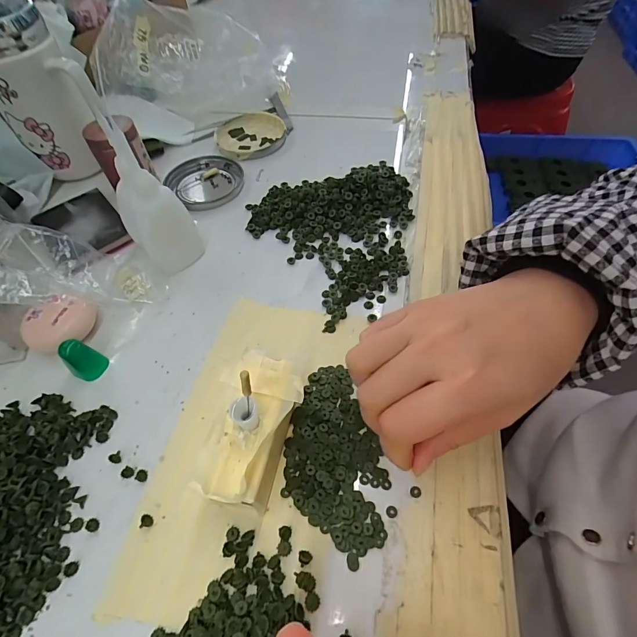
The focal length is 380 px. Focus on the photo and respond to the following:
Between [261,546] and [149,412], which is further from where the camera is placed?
[149,412]

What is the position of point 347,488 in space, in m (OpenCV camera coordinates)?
(0.016, 0.095, 0.211)

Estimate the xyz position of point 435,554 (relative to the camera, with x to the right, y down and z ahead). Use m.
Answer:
(0.060, 0.121, 0.192)

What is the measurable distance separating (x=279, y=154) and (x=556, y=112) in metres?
1.119

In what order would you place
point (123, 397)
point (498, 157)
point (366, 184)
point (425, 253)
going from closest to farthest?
point (123, 397) < point (425, 253) < point (366, 184) < point (498, 157)

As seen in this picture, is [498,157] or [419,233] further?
[498,157]

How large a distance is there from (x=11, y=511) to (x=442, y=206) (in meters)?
0.371

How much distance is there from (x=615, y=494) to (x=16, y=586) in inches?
13.97

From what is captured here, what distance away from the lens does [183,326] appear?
0.285 metres

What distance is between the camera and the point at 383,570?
0.189 metres

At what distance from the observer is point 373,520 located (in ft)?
0.660

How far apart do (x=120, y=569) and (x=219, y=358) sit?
0.129 meters

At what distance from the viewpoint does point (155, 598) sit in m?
0.187

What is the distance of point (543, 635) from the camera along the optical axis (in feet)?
0.878

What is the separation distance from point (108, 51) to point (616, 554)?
2.076 feet

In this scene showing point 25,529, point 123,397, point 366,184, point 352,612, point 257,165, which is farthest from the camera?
point 257,165

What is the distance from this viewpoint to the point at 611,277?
0.177 metres

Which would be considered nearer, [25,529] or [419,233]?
[25,529]

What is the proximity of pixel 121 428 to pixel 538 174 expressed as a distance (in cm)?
109.4

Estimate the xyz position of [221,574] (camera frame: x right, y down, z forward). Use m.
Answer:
(-0.049, 0.130, 0.192)

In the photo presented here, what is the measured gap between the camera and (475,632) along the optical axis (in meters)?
0.173

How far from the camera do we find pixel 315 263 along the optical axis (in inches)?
12.32

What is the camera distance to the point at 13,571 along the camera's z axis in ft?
0.628
